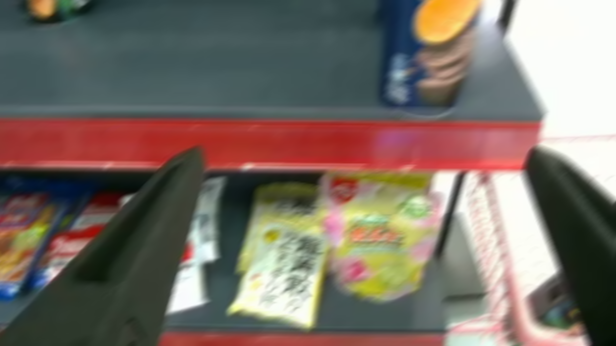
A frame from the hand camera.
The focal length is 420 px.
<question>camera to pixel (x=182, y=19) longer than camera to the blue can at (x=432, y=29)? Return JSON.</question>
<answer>{"estimate": true}</answer>
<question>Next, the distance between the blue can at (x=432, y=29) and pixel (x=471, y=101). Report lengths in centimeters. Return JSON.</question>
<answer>{"estimate_cm": 8.3}</answer>
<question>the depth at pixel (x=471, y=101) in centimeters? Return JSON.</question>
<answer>{"estimate_cm": 31.9}</answer>
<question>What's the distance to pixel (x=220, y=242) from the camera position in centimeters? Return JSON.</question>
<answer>{"estimate_cm": 74.7}</answer>
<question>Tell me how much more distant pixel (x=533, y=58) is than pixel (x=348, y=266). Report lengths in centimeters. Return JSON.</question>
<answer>{"estimate_cm": 141.7}</answer>
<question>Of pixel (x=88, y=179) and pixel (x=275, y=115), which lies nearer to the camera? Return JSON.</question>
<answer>{"estimate": "pixel (x=275, y=115)"}</answer>
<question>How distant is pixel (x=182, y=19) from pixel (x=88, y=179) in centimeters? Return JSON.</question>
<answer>{"estimate_cm": 51.3}</answer>
